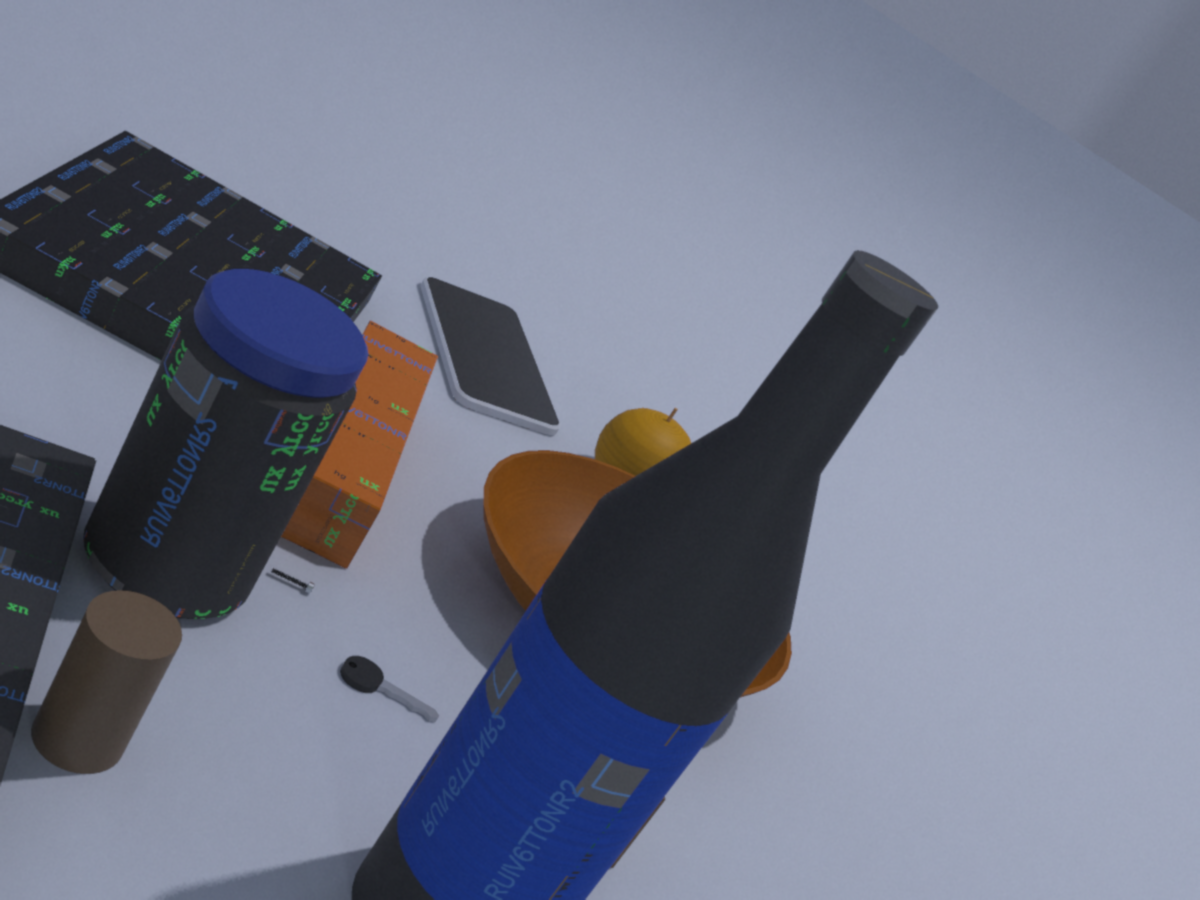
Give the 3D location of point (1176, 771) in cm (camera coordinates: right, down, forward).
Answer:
(41.1, 22.9, 101.6)

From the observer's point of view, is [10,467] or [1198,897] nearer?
[10,467]

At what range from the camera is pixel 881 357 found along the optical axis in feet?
1.38

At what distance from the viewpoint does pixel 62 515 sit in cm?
59.1

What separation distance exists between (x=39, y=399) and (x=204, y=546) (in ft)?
0.52

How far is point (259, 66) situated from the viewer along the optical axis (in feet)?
3.98

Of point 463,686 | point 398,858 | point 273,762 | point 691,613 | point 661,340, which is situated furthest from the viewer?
point 661,340

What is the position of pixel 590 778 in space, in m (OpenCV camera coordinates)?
(-0.003, 0.107, 0.463)

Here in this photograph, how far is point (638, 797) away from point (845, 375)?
0.522 ft

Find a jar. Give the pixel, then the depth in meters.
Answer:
(225, 443), 0.555 meters

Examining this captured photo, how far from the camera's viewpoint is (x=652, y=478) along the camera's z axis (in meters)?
0.45

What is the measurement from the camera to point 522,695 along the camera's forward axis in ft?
1.53

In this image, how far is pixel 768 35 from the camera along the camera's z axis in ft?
9.78

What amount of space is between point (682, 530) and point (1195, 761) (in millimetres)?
766

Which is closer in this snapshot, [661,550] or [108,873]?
[661,550]

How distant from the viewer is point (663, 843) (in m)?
0.65

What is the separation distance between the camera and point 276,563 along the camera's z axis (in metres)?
0.67

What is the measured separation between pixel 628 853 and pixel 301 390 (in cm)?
25.4

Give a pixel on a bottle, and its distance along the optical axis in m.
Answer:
[644,630], 0.439 m
